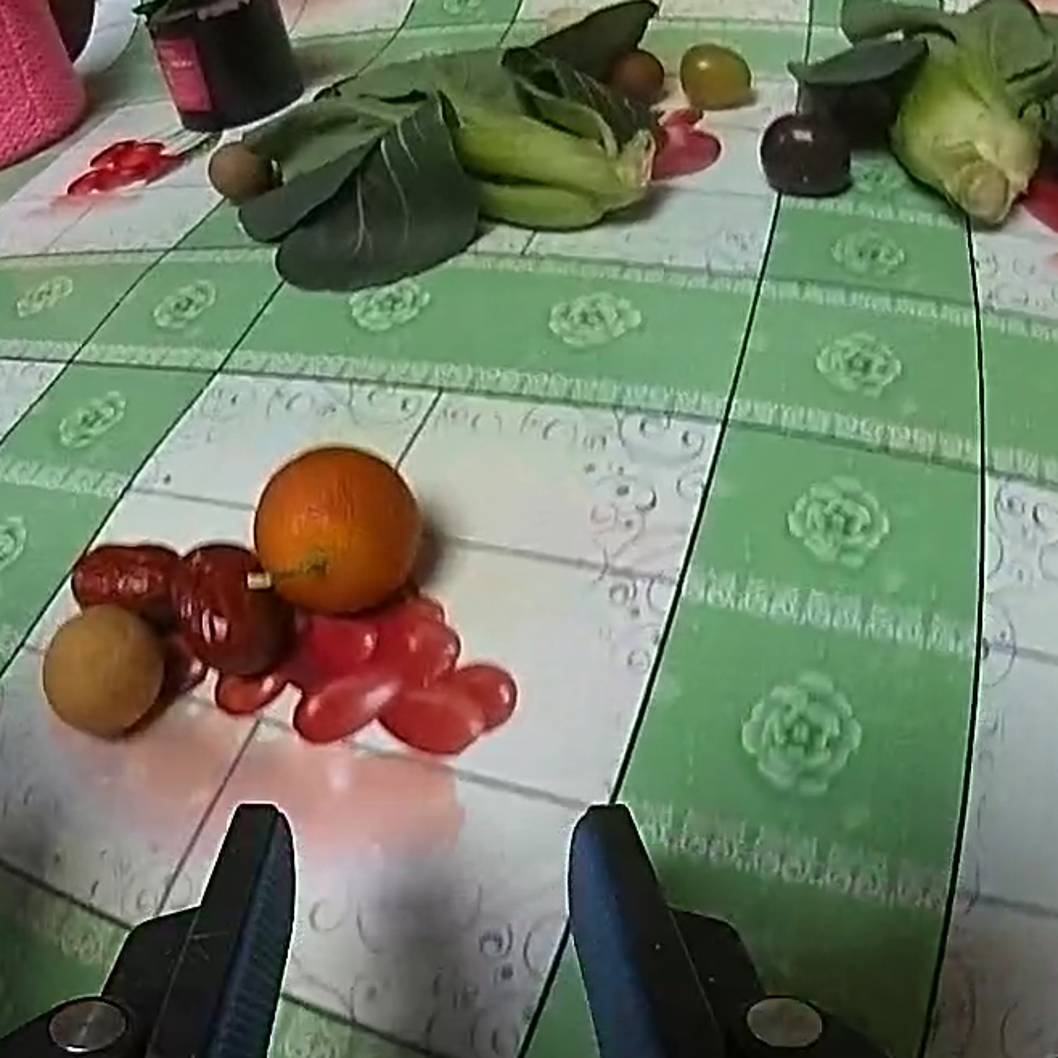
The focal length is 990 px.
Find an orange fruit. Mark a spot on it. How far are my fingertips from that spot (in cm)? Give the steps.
Where the fingertips would meet: pixel (424, 860), depth ≈ 12.9 cm
Orange fruit: pixel (340, 528), depth ≈ 17.9 cm
Forward = object depth − fingertip depth = 17.9 − 12.9 = 5.0 cm
Right of the fingertips ≈ -1.5 cm
Down from the fingertips ≈ -4.7 cm
Straight-line distance = √(forward² + right² + down²) = √(5.0² + (-1.5)² + (-4.7)²) = 7.0 cm
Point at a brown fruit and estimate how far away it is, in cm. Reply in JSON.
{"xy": [106, 660], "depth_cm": 18.0}
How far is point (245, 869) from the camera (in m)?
0.105
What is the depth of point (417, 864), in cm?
16.1
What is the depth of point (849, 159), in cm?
26.0
